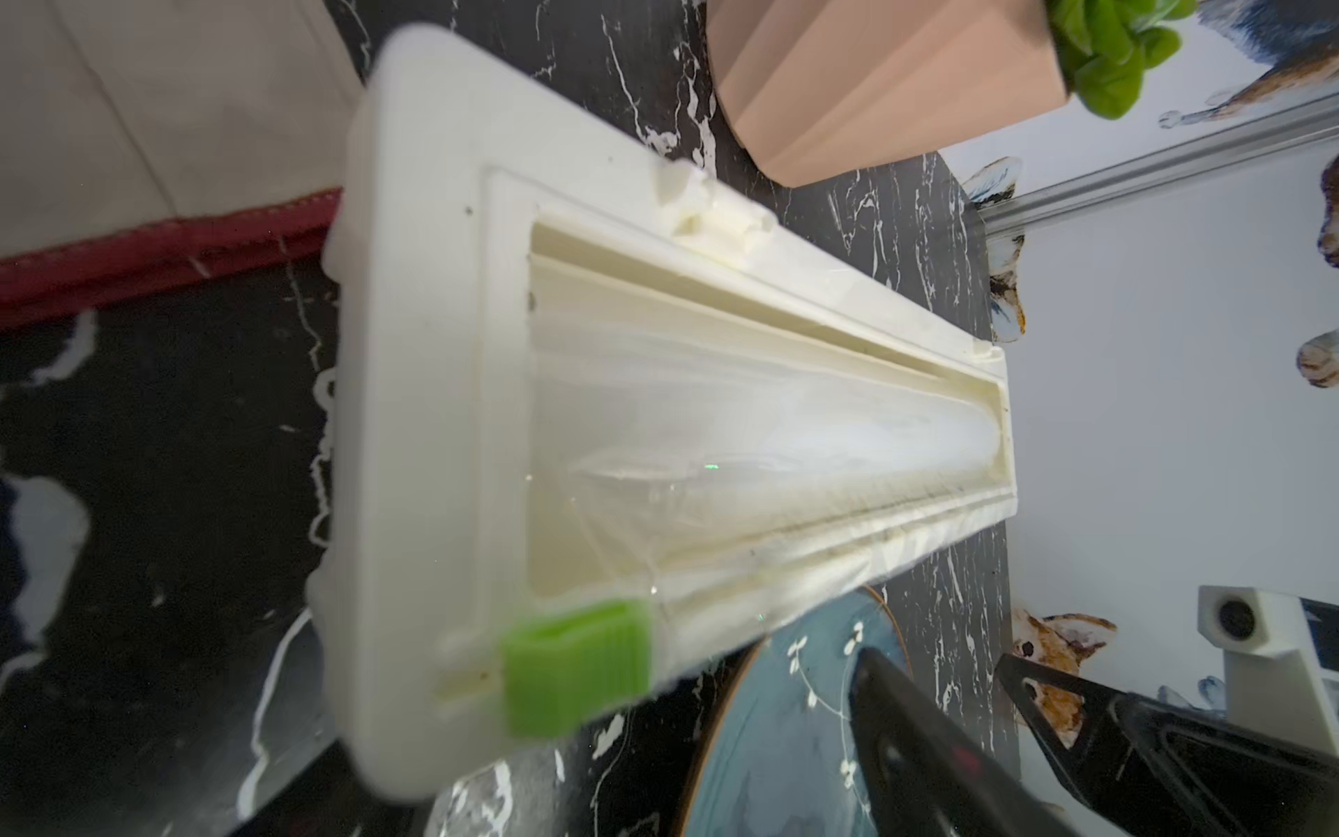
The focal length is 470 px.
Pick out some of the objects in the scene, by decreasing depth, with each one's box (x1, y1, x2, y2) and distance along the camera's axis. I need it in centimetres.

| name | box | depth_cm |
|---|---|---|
| blue plate | [680, 588, 909, 837] | 20.4 |
| pink plant pot | [706, 0, 1067, 186] | 19.5 |
| green succulent plant | [1045, 0, 1197, 119] | 14.1 |

